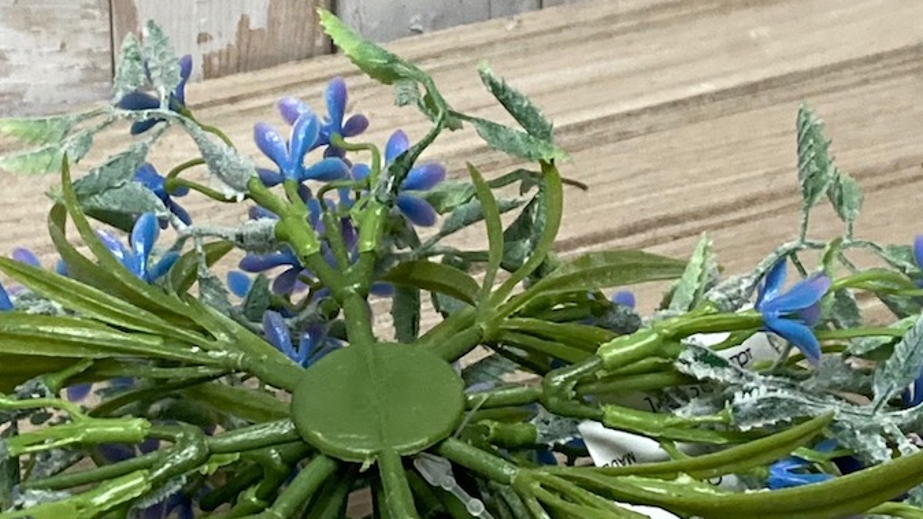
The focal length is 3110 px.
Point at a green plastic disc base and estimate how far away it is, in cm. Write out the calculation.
Location: (378, 401)
Opposite edges: (292, 410), (462, 392)
Apparent span = √((462 - 292)² + (410 - 392)²) = 171 px
Actual span ≈ 3.1 cm
Distance = focal length · actual span / apparent span = 3110 · 3.1 / 171 = 56.4 cm
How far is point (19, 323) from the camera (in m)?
0.570
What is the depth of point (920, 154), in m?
0.818
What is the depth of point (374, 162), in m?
0.617
